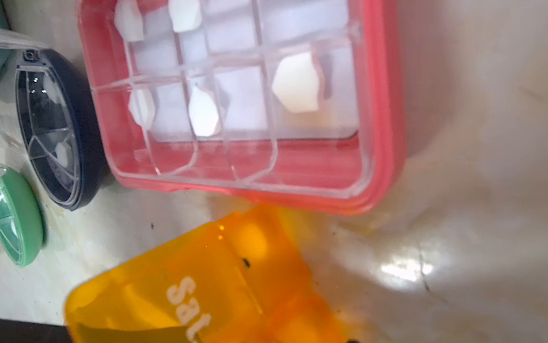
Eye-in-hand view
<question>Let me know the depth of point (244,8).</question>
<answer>3.9in.</answer>
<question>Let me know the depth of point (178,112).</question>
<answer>5.0in.</answer>
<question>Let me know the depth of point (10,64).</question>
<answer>9.8in.</answer>
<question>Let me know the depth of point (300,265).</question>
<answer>4.3in.</answer>
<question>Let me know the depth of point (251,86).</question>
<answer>4.0in.</answer>
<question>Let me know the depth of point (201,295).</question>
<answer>3.3in.</answer>
